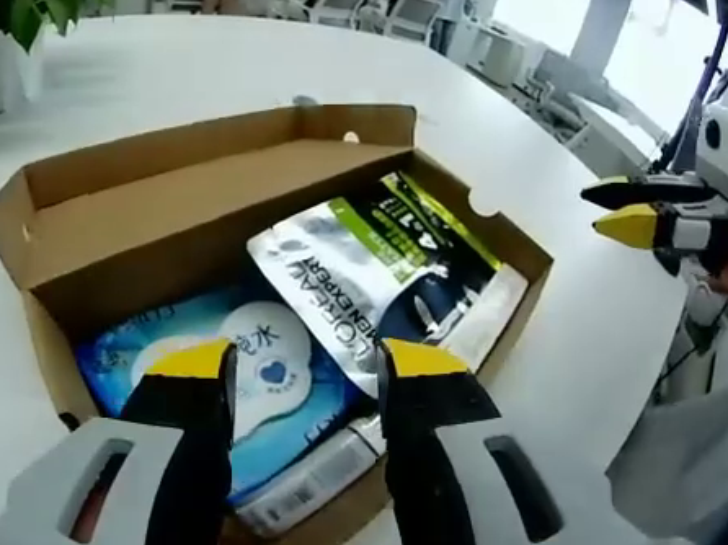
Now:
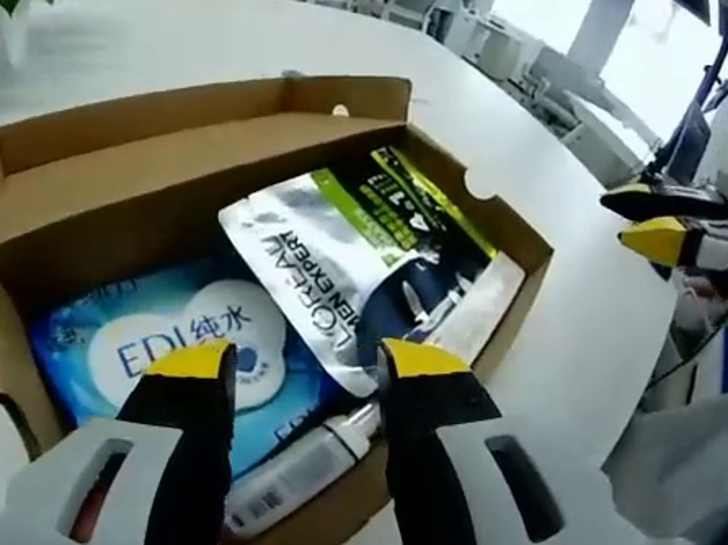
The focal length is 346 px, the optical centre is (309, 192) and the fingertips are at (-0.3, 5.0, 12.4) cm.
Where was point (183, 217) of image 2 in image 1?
[213, 247]
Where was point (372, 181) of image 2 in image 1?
[384, 206]
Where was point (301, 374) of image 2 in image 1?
[326, 383]
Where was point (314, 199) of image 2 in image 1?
[332, 227]
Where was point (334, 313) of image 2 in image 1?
[354, 327]
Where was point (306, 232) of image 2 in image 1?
[327, 256]
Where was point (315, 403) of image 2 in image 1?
[340, 408]
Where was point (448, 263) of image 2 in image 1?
[455, 277]
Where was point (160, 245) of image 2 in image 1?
[194, 273]
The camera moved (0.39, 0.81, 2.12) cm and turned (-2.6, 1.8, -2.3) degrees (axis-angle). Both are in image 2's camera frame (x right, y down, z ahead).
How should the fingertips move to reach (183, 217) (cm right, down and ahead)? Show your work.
Same point in image 1: (213, 247)
Lens distortion: too large to triangulate
Depth by eye ≈ 16.7 cm
Right of the camera ≈ -6.4 cm
Down from the camera ≈ 1.3 cm
From the fingertips = (right, down, depth) − fingertips = (-6.4, 1.3, 16.7) − (-0.3, 5.0, 12.4) = (-6.1, -3.7, 4.3) cm
If I closed now, would that point be between the fingertips? no
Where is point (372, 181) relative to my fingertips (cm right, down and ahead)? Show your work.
Same point in image 1: (384, 206)
Lens distortion: small
With the camera's turn undone = (384, 206) rotated by (2.6, -1.8, 2.3) degrees = (372, 193)
Disparity in y = 193 − 181 = 12 px
Pixels from centre = 193 − 192 = 1 px
Depth = (focal length × move down − pixels from centre × move ahead) ÷ disparity = (346 × 0.81 − 1 × 2.12) ÷ 12 = (280.26 − 2.12) ÷ 12 = 278.14 ÷ 12 = 23.2 cm
Right of the camera = (x − centre x) × depth ÷ focal length = (372 − 309) × 23.2 ÷ 346 = 4.2 cm
Down from the camera = (y − centre y) × depth ÷ focal length = (181 − 192) × 23.2 ÷ 346 = -0.7 cm
From the fingertips = (right, down, depth) − fingertips = (4.2, -0.7, 23.2) − (-0.3, 5.0, 12.4) = (4.5, -5.7, 10.8) cm
If I closed now, would that point be between the fingertips? no
